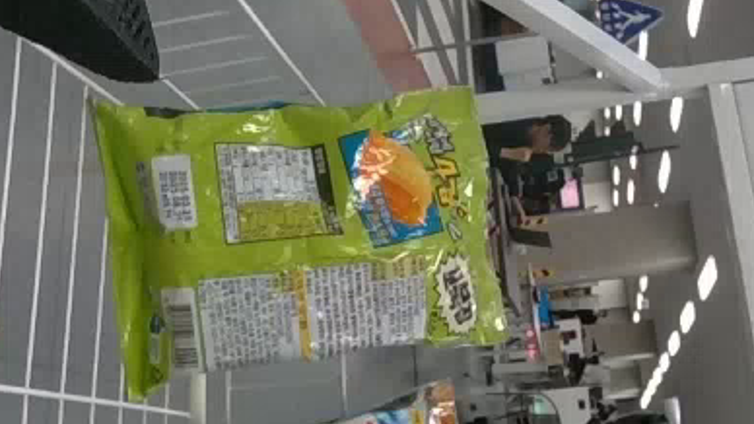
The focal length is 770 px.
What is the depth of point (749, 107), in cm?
46.9
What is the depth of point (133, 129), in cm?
40.8
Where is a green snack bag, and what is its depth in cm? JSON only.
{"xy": [288, 232], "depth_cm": 42.6}
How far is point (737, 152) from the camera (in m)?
0.463
